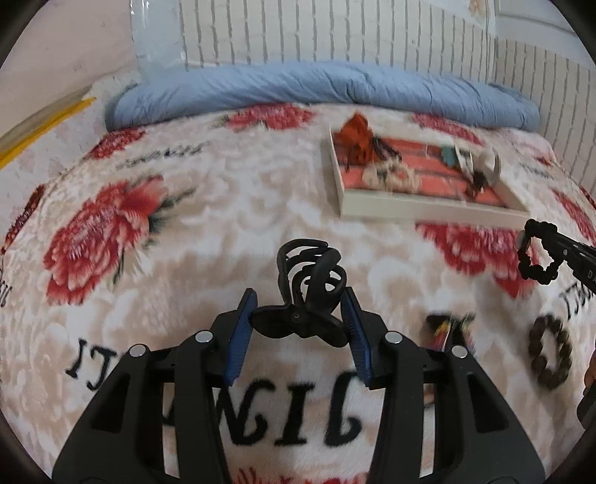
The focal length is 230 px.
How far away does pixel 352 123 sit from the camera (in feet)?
1.164

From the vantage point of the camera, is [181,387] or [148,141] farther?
[148,141]

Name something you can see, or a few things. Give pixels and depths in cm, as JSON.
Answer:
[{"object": "floral blanket", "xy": [208, 209], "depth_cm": 27.1}]

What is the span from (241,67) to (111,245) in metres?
0.776

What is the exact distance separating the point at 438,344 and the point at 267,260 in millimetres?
167

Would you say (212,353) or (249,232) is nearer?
(212,353)

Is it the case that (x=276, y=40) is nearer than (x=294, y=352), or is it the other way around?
(x=294, y=352)

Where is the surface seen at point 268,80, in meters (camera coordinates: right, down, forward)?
(-0.097, -0.507, 0.620)

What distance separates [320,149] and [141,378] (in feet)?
1.337

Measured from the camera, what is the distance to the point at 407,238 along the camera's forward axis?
0.763ft

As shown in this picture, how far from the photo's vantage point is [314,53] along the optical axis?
86.1 centimetres

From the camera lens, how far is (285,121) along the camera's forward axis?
0.521m

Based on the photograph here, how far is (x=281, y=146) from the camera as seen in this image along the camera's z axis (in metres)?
0.402

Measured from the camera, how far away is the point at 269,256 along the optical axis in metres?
0.217

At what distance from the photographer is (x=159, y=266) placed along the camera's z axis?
0.205 m

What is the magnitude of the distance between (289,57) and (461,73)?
1.036 meters

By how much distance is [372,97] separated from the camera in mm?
652

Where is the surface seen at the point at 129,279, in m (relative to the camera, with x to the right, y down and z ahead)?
(-0.177, 0.044, 0.191)
